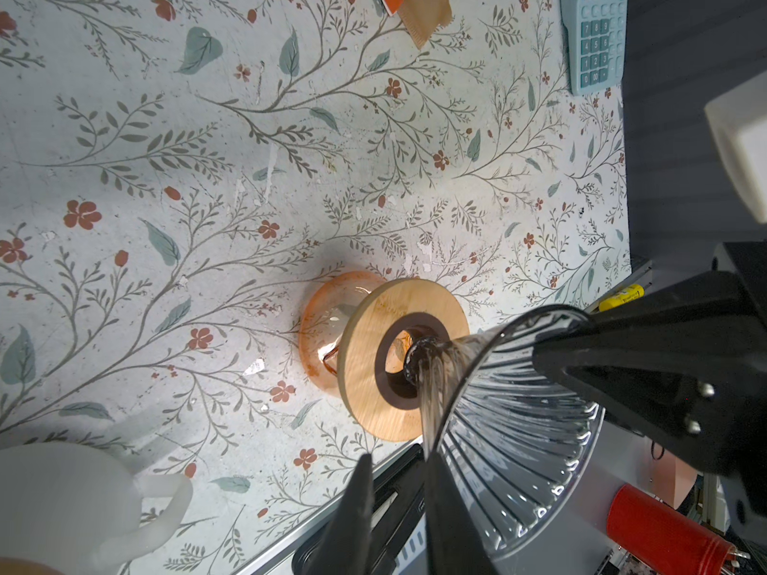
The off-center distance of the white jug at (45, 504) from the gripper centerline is 17 cm left.
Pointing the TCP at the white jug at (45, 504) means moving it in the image down.
